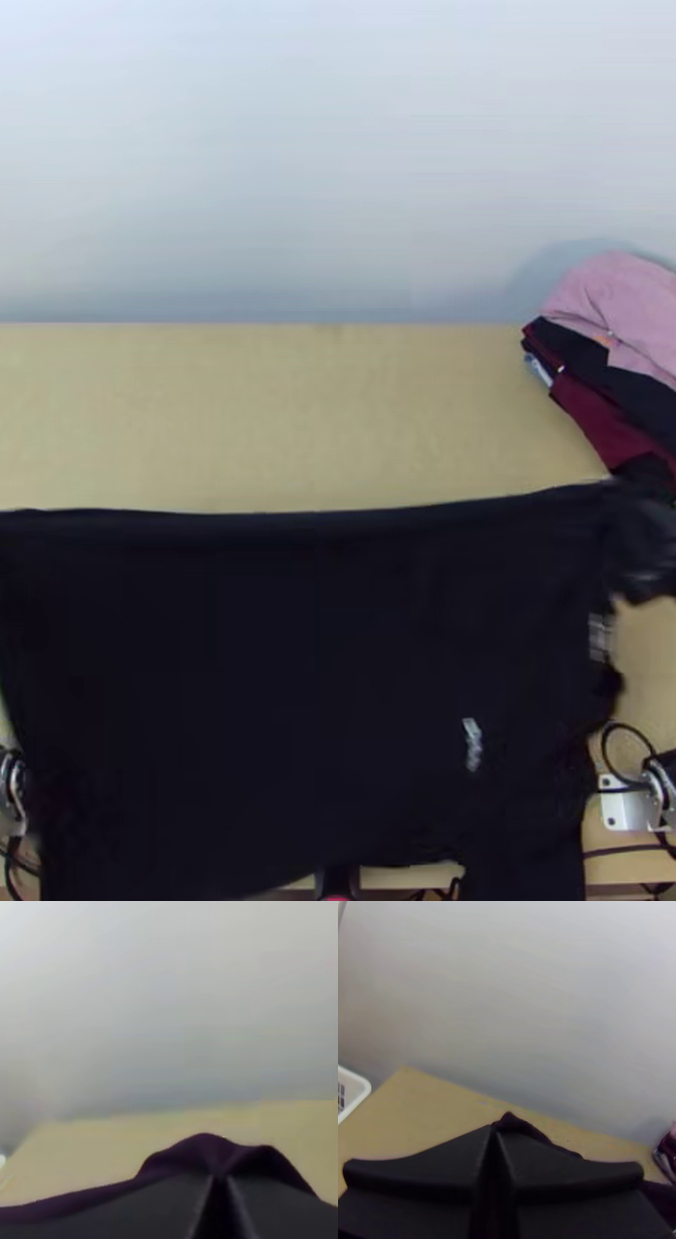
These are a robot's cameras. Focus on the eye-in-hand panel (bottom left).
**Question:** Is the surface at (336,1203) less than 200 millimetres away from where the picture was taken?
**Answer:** Nope

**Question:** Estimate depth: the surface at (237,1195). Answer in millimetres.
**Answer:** 72

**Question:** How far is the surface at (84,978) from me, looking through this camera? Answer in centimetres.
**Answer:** 77.3

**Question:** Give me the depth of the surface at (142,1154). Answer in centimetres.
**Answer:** 70.0

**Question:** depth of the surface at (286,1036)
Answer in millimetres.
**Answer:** 646

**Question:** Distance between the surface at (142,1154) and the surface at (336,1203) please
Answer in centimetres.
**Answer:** 37.2

